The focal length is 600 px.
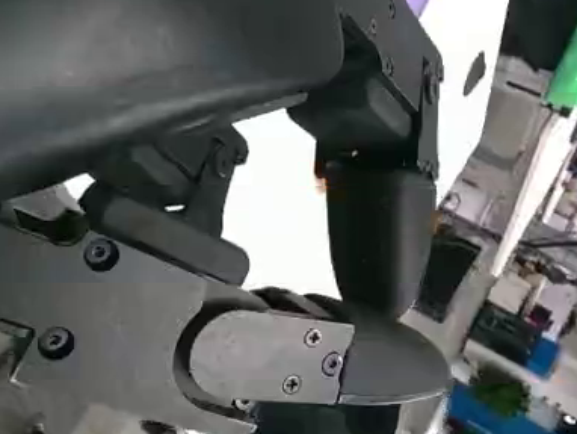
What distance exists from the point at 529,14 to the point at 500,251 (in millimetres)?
638

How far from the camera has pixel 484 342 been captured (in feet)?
16.370

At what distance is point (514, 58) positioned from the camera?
101.3 centimetres

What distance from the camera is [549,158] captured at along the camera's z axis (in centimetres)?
125.4

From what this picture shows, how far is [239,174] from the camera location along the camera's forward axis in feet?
1.159

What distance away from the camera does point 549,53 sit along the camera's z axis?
3.192ft

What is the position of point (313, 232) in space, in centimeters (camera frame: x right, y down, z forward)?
(2.1, 1.2, 48.2)

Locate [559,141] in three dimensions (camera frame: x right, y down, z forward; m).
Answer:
(0.598, -0.168, 1.262)

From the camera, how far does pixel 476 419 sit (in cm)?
495.2

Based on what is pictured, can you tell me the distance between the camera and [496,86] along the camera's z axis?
1.102 m

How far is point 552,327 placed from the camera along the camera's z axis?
4.800 meters

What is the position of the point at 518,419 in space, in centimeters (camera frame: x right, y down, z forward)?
(194.1, 171.8, 478.7)

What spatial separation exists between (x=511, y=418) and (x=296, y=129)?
16.831 feet

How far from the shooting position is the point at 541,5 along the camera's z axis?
91.4 cm
